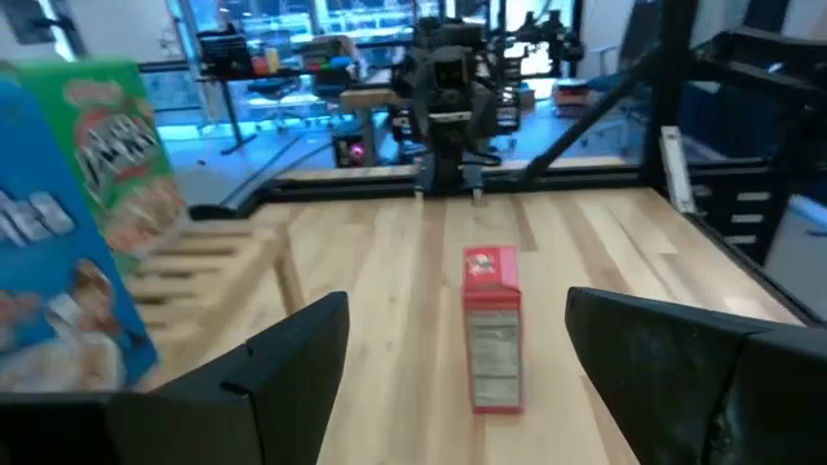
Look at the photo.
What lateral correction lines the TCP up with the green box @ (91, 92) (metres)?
It's 0.200 metres to the left.
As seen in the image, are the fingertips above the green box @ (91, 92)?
No.
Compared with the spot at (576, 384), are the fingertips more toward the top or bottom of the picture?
The fingertips are closer to the top edge than the spot at (576, 384).
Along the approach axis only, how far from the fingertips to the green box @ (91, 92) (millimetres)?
157 millimetres.
